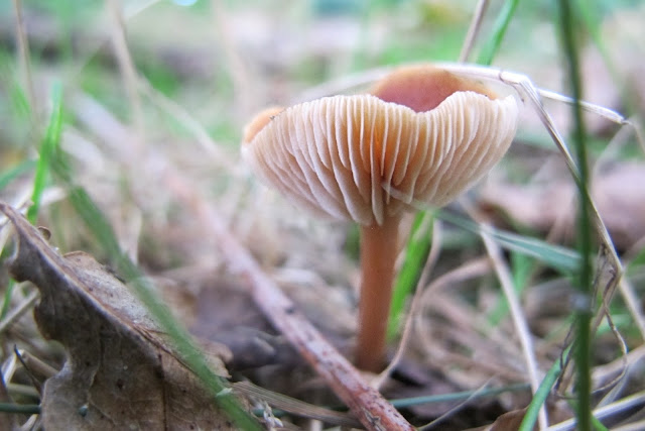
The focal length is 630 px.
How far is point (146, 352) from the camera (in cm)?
8.4
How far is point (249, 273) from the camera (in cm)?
12.0
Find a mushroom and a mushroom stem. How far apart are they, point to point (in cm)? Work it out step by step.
Mushroom: pixel (381, 165), depth: about 9.1 cm
Mushroom stem: pixel (376, 292), depth: about 10.1 cm
Offset in the image plane: about 1.9 cm
Depth offset = 10.1 - 9.1 = 1.0 cm
Total distance = sqrt(offset in the image plane^2 + depth offset^2) = sqrt(1.9^2 + 1.0^2) = 2.1 cm
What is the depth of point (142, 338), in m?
0.084
